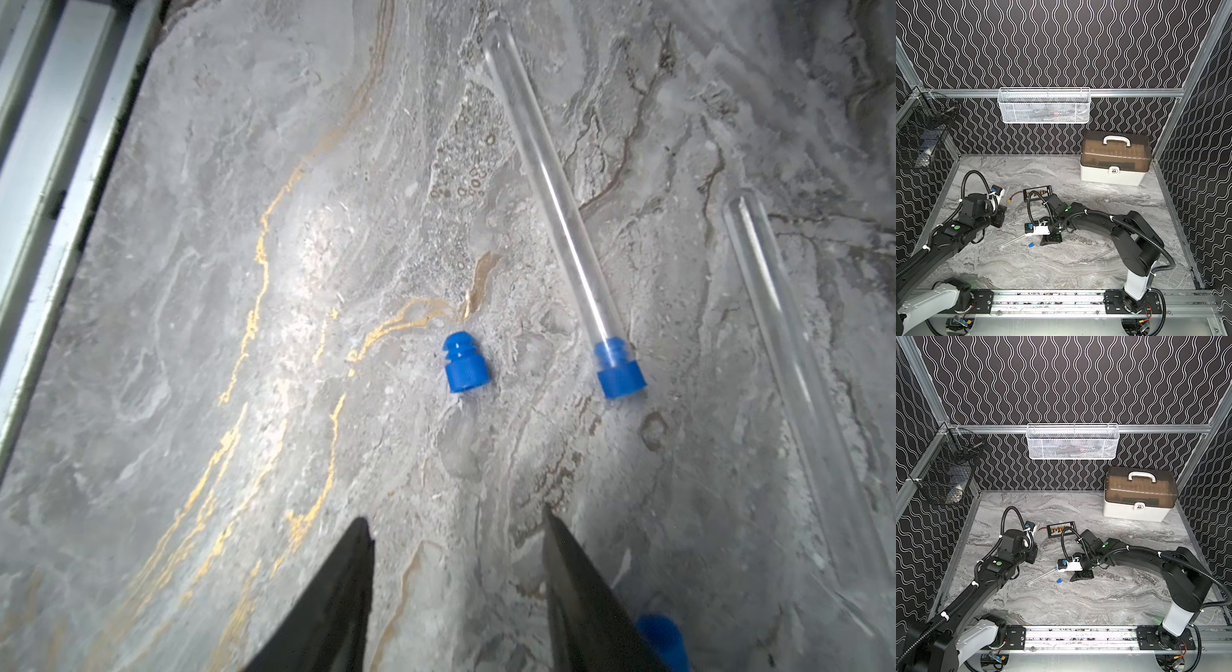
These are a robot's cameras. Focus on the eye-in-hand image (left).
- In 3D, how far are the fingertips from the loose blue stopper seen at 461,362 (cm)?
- 6.1 centimetres
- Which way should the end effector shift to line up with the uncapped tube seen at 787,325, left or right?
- Right
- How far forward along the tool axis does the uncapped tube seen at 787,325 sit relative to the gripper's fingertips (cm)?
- 8.3 centimetres
